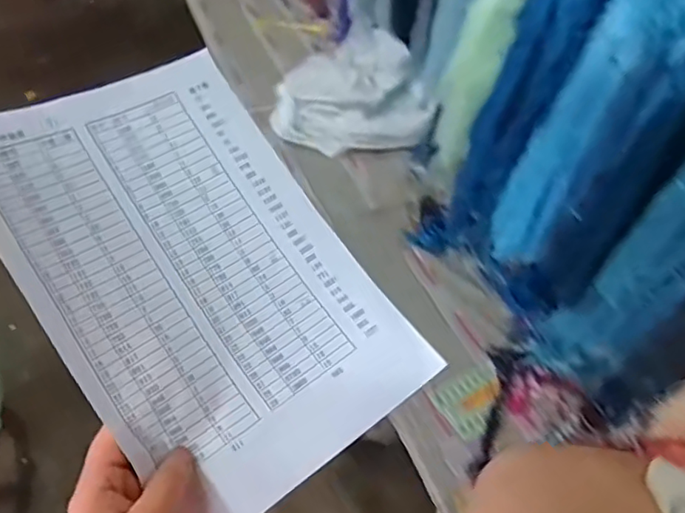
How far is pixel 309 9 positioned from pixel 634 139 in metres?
1.099

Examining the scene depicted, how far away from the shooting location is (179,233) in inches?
15.77

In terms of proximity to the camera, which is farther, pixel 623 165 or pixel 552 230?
pixel 552 230

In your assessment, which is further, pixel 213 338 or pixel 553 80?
pixel 553 80

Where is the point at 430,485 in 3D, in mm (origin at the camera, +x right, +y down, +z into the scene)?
(125, 329, 844)

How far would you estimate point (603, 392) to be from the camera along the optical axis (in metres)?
0.917

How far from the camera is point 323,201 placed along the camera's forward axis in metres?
1.165

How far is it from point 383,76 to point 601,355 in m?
0.709

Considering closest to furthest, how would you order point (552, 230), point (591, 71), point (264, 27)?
1. point (591, 71)
2. point (552, 230)
3. point (264, 27)

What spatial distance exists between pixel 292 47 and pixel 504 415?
3.253 ft

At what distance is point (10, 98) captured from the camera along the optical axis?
6.741ft

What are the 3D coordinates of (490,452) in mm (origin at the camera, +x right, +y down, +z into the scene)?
(215, 287, 871)

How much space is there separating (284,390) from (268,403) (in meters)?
0.014

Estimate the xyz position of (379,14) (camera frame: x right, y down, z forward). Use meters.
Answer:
(0.076, -0.514, 1.287)

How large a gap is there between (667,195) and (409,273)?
45.4 centimetres

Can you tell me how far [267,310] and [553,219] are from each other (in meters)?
0.599

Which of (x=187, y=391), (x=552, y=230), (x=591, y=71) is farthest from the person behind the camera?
(x=552, y=230)

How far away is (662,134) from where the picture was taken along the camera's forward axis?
28.19 inches

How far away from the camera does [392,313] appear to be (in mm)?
421

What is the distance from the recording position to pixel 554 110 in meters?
0.811

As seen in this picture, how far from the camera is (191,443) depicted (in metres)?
0.362

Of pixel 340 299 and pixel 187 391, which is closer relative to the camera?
pixel 187 391

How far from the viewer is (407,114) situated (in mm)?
1298
